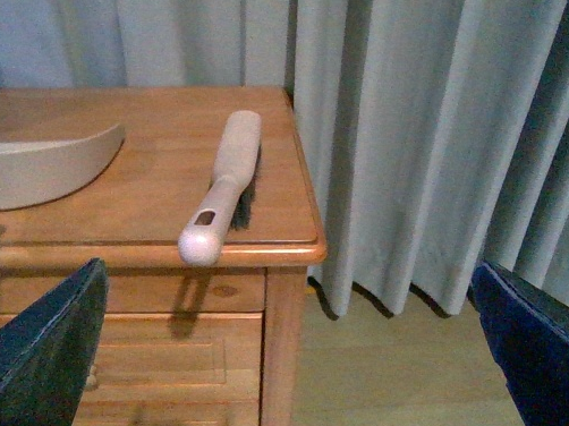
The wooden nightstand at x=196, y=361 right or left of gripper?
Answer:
Left
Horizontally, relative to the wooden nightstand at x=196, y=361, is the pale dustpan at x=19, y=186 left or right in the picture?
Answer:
Left
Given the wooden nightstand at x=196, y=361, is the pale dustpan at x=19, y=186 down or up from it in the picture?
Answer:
Up
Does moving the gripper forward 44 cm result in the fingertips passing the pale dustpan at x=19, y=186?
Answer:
Yep
